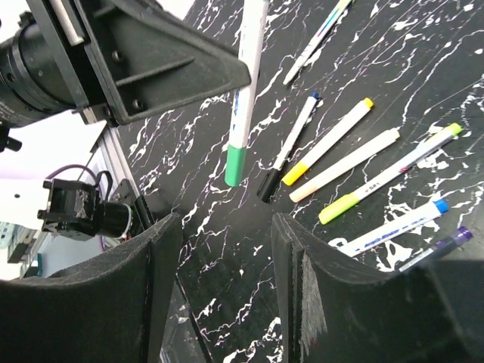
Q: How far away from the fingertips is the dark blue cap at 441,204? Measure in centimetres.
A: The fingertips are 18.5 cm from the dark blue cap at 441,204.
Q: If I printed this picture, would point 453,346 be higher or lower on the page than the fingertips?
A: In the picture, point 453,346 appears lower than the fingertips.
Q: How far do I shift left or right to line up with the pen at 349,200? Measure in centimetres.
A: Around 11.1 cm to the right.
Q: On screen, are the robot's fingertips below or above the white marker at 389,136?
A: In the shot, the robot's fingertips are below the white marker at 389,136.
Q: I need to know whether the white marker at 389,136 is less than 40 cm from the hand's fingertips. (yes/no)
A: yes
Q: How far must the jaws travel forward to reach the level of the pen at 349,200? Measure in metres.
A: 0.084 m along the approach axis.
